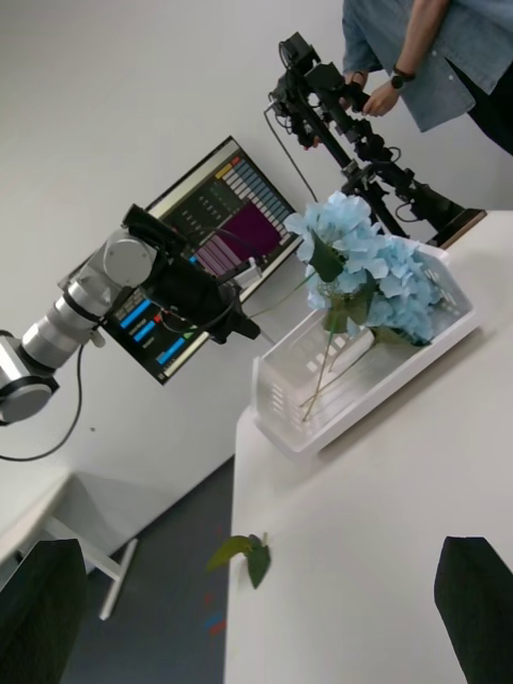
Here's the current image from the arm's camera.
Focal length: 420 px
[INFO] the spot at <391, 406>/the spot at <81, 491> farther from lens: the spot at <81, 491>
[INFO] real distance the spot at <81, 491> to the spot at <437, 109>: 9.7 feet
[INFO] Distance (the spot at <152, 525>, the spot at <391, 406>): 9.5 feet
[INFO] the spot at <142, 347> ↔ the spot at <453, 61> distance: 5.2 feet
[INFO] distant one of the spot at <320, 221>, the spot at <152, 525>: the spot at <152, 525>
